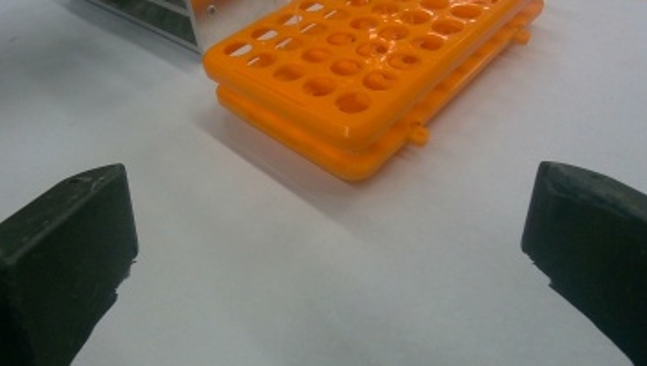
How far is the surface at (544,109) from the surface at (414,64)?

4.0 in.

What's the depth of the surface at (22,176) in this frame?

9.5 in.

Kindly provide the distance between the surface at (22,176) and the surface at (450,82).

11.0 in.

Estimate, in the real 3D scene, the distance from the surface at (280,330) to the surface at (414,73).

5.7 in.

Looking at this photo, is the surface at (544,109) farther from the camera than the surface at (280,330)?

Yep.

